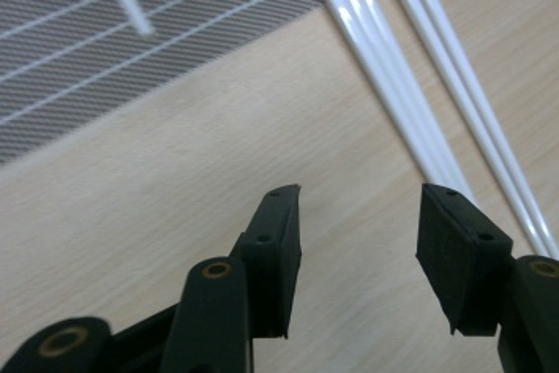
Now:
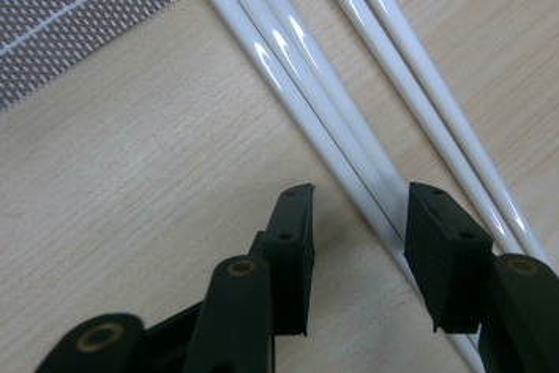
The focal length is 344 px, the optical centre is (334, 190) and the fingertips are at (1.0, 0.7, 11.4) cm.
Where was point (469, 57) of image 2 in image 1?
[498, 78]
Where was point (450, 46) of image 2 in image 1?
[485, 69]
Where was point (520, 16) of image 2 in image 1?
[531, 54]
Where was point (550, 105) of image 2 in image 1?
[548, 117]
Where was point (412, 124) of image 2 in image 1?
[459, 120]
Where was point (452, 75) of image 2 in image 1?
[486, 88]
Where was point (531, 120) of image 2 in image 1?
[536, 127]
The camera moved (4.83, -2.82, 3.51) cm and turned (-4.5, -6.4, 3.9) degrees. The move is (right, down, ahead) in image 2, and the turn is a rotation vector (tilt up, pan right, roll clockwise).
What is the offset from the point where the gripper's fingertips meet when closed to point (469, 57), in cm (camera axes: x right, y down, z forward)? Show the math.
Match in image 1: (498, 78)
Lens distortion: small
With the camera's turn undone = (498, 78) rotated by (4.5, 6.4, -3.9) degrees = (544, 26)
Disparity in x = 544 - 469 = 75 px
Pixels from centre = 544 - 334 = 210 px
Depth = (focal length * move right - pixels from centre * move ahead) / disparity = (344 * 4.83 - 210 * 3.51) / 75 = (1661.52 - 737.1) / 75 = 924.42 / 75 = 12.3 cm
Right of the camera = (x - centre x) * depth / focal length = (469 - 334) * 12.3 / 344 = 4.8 cm
Down from the camera = (y - centre y) * depth / focal length = (57 - 190) * 12.3 / 344 = -4.8 cm
From the fingertips = (right, down, depth) - fingertips = (4.8, -4.8, 12.3) - (1.0, 0.7, 11.4) = (3.8, -5.5, 0.9) cm
Between the fingers? no
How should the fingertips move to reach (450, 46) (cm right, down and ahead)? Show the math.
Match in image 1: (485, 69)
Lens distortion: small
With the camera's turn undone = (485, 69) rotated by (4.5, 6.4, -3.9) degrees = (529, 17)
Disparity in x = 529 - 450 = 79 px
Pixels from centre = 529 - 334 = 195 px
Depth = (focal length * move right - pixels from centre * move ahead) / disparity = (344 * 4.83 - 195 * 3.51) / 79 = (1661.52 - 684.45) / 79 = 977.07 / 79 = 12.4 cm
Right of the camera = (x - centre x) * depth / focal length = (450 - 334) * 12.4 / 344 = 4.2 cm
Down from the camera = (y - centre y) * depth / focal length = (46 - 190) * 12.4 / 344 = -5.2 cm
From the fingertips = (right, down, depth) - fingertips = (4.2, -5.2, 12.4) - (1.0, 0.7, 11.4) = (3.2, -5.9, 1.0) cm
Between the fingers? no
